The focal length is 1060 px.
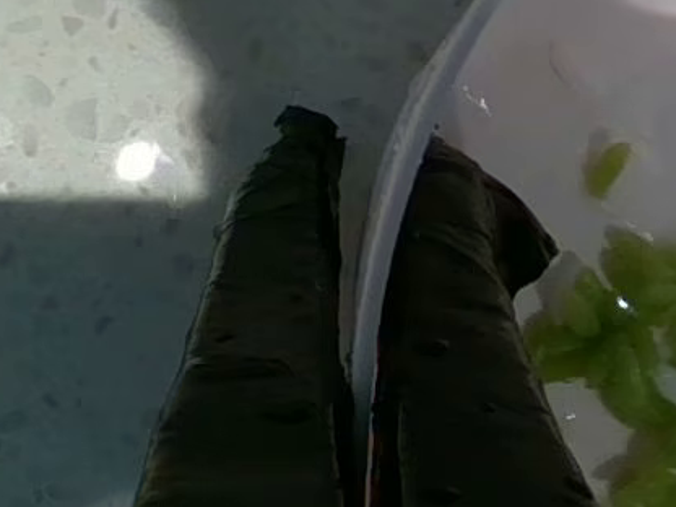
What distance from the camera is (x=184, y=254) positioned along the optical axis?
143 mm

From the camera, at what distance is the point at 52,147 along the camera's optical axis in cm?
13.8

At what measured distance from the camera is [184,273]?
0.144 metres

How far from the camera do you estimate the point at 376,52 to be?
0.464ft

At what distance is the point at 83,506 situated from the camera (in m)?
0.147

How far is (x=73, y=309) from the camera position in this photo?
142mm

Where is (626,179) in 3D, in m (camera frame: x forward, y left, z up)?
(0.151, -0.039, 0.010)

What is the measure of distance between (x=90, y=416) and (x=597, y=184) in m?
0.077

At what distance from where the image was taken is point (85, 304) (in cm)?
14.2

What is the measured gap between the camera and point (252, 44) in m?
0.140

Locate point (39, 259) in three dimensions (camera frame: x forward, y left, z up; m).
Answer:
(0.140, 0.040, -0.001)

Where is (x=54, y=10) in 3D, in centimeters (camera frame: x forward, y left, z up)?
(13.5, 3.7, 3.2)

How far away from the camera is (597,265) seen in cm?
15.1
